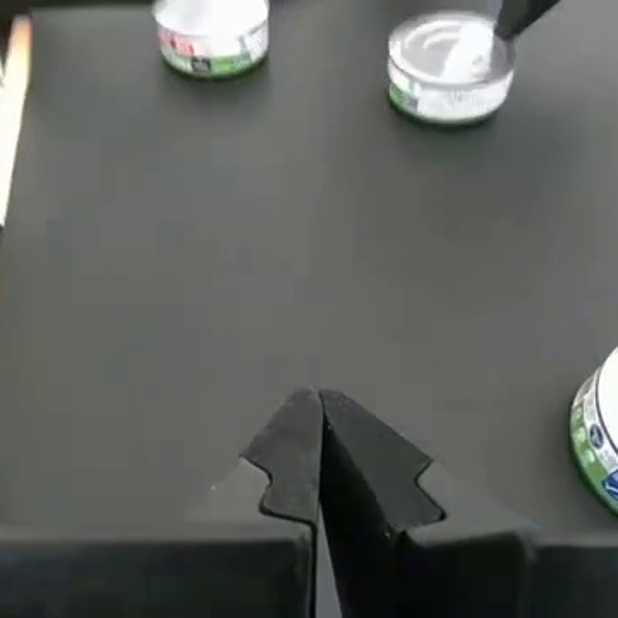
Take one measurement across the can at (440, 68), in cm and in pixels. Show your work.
True size ≈ 8.2 cm
Edges: (388, 68), (512, 68)
Size in the image = 512 − 388 = 124 px
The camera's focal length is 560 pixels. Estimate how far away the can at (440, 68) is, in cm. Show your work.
Distance from the camera = focal length × true size / size in the image = 560 × 8.2 / 124 = 37.0 cm
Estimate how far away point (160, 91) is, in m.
0.406
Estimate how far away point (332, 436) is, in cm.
8.5
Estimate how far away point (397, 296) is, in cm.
29.6
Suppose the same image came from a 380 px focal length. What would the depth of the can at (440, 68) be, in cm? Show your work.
Distance from the camera = focal length × true size / size in the image = 380 × 8.2 / 124 = 25.1 cm
